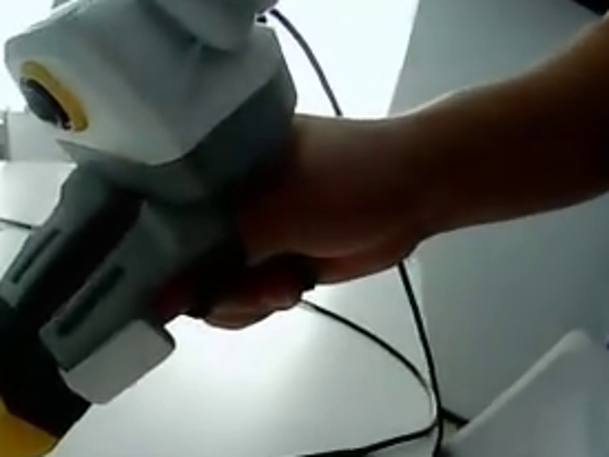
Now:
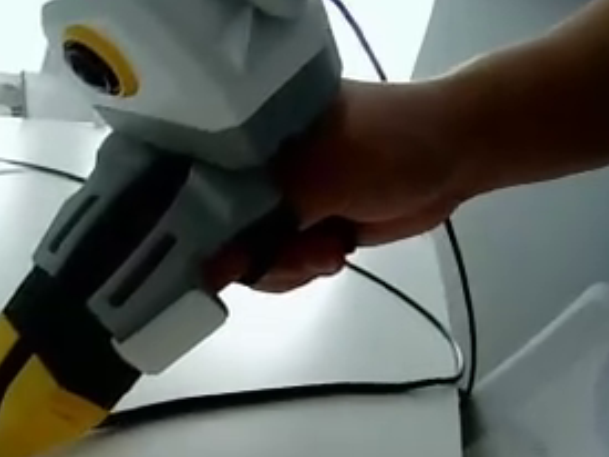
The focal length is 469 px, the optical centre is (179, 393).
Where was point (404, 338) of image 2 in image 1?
[380, 389]
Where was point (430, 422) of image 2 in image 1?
out of view
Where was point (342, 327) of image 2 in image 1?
[316, 383]
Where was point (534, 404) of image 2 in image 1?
[509, 451]
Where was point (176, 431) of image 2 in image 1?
out of view
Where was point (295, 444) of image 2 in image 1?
out of view
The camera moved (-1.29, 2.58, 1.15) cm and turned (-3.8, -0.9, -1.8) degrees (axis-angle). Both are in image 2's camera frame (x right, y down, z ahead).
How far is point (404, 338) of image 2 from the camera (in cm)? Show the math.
Match in image 1: (380, 389)
Lens distortion: too large to triangulate
Depth ≈ 41.8 cm
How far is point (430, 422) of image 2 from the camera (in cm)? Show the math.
Match in image 1: out of view, so can't triangulate
Depth ≈ 29.1 cm
